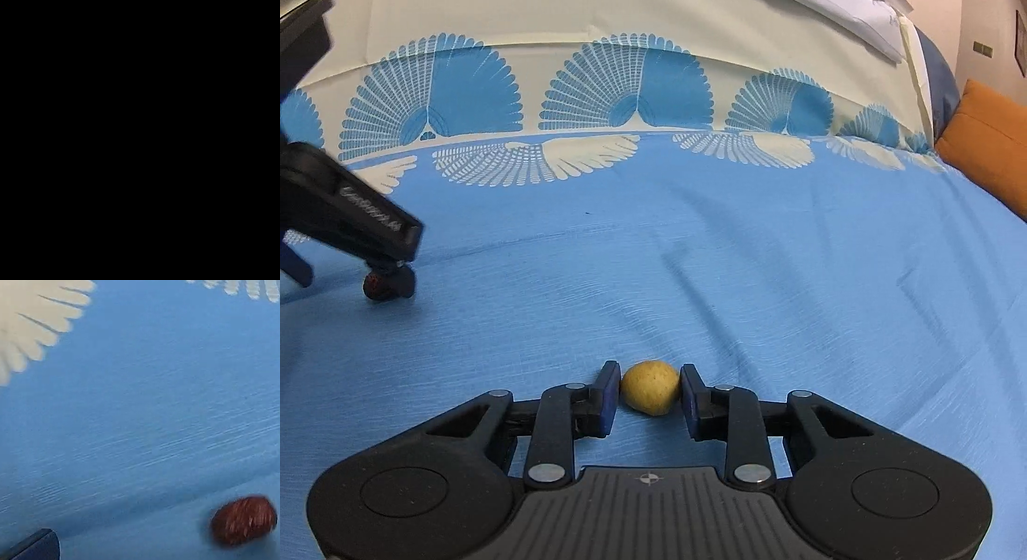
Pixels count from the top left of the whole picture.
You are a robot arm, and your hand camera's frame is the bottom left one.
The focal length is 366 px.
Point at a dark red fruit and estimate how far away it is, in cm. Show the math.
Position in the image: (244, 519)
Edges: (208, 533), (275, 508)
Size in pixels = √((275 - 208)² + (533 - 508)²) = 72 px
Physical size ≈ 3.4 cm
Depth = focal length × physical size / size in pixels = 366 × 3.4 / 72 = 17.3 cm
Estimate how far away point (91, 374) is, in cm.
22.3
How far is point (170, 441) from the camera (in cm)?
19.9
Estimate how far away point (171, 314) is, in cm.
24.2
